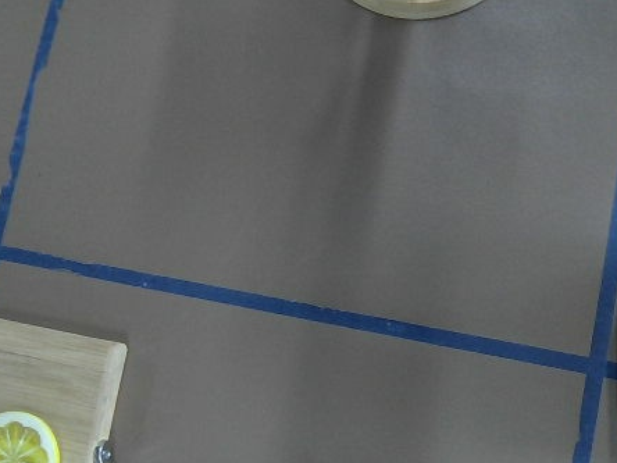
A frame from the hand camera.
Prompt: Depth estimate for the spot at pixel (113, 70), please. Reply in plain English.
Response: About 0.464 m.

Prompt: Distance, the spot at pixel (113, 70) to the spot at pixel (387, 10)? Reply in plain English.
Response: 0.192 m or so.

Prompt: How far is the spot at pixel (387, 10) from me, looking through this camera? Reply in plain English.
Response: Its depth is about 0.427 m.

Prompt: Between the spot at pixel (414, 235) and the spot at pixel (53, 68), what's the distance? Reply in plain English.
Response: 0.280 m or so.

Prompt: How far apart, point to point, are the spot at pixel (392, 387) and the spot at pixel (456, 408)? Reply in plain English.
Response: Around 0.041 m.

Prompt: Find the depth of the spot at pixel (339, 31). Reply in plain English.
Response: Depth: 0.435 m.

